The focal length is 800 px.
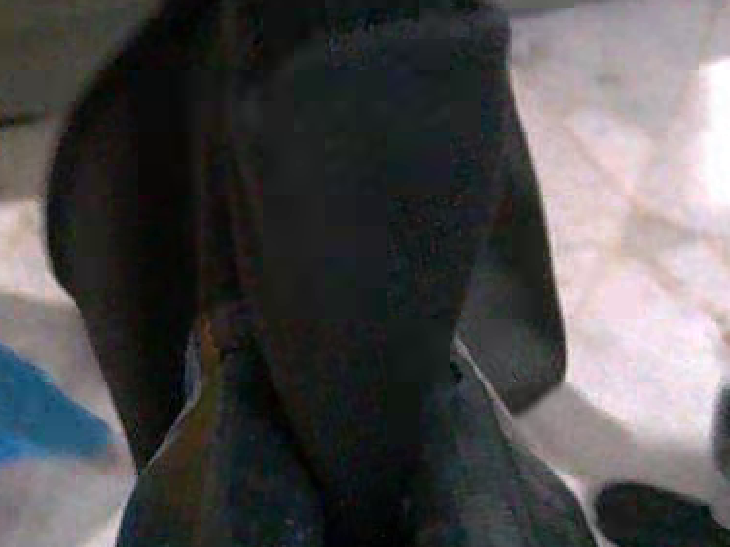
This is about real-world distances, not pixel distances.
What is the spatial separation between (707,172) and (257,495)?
998mm

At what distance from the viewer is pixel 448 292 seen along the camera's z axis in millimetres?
62

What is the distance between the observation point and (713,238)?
0.920 m

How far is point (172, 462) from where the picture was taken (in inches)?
2.40

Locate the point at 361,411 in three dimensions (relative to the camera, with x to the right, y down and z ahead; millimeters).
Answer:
(0, 11, 63)

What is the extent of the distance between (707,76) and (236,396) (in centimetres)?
108.3

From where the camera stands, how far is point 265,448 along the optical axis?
0.060 m

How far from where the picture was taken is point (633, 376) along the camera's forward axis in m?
0.838

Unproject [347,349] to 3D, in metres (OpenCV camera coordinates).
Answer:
(-0.001, 0.006, 0.061)

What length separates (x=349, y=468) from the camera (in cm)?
6.3

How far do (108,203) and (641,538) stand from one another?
2.340 ft

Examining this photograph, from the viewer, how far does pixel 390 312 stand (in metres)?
0.061

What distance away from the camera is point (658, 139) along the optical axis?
0.987 m

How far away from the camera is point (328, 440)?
0.063 meters

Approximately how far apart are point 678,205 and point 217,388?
956mm

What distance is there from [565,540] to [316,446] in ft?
0.066

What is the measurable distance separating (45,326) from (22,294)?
0.055 meters

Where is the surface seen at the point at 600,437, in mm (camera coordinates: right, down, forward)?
(232, 163, 808)
